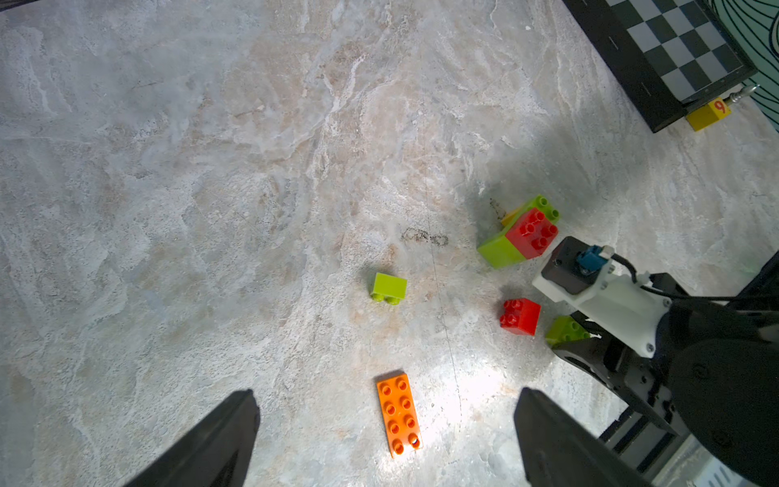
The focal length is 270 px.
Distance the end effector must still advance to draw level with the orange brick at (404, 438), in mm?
94mm
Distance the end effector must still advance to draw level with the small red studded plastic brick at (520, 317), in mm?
159mm
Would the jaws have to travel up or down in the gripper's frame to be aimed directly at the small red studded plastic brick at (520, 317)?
down
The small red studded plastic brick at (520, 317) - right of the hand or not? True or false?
true
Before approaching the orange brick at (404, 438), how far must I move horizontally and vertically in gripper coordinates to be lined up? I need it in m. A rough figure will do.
right 0.02m, then down 0.18m
